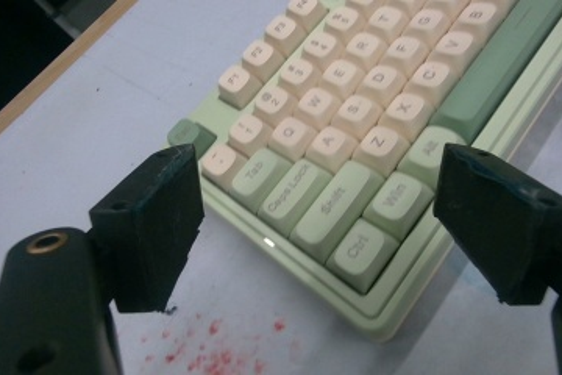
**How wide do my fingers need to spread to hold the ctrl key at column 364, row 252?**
Approx. 16 millimeters.

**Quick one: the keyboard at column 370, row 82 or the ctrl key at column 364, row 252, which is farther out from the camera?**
The keyboard.

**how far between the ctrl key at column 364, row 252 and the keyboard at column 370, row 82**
Approx. 77 millimeters.

